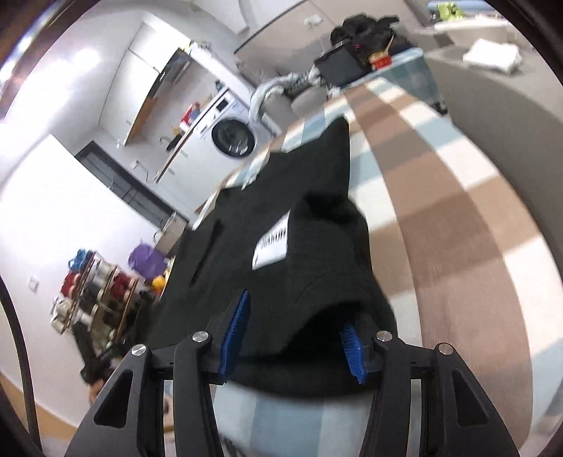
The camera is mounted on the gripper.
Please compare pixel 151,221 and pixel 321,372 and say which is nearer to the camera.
Pixel 321,372, I think.
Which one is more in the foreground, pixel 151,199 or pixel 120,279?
Pixel 120,279, I think.
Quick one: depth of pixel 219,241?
Close to 39.1 cm.
